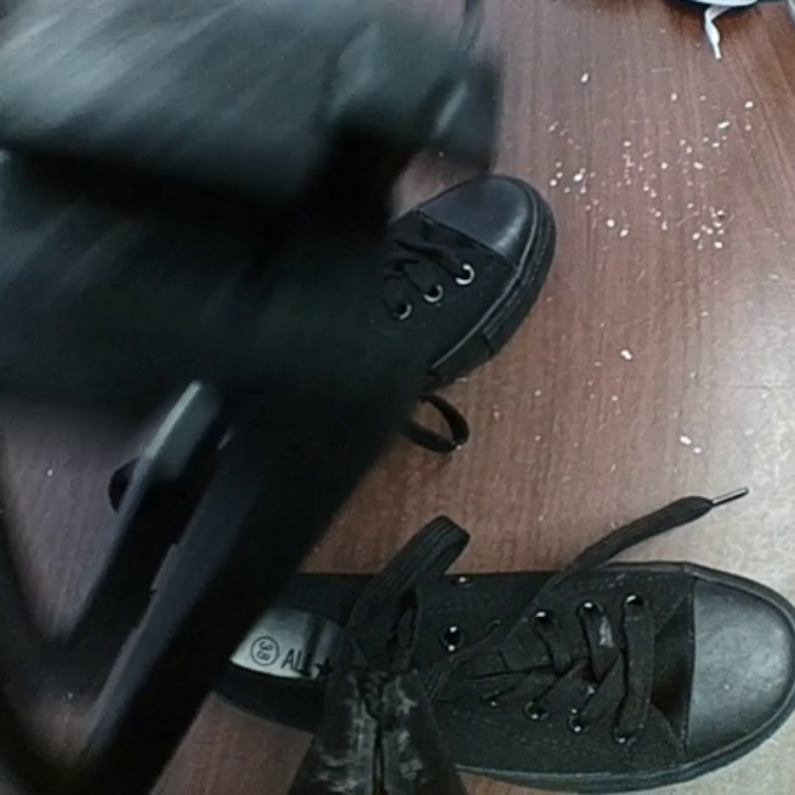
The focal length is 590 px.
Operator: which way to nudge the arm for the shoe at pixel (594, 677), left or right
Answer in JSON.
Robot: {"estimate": "right"}
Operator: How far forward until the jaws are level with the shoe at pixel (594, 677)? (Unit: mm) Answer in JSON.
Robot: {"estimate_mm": 54}
